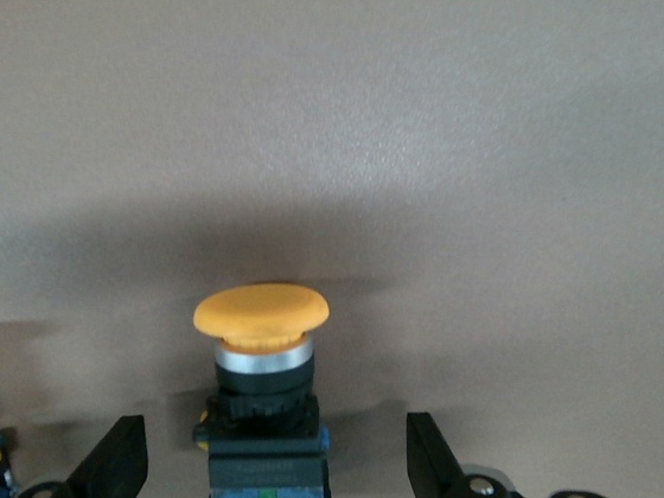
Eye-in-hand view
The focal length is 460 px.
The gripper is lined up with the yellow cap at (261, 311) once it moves zero inches left and two inches up.
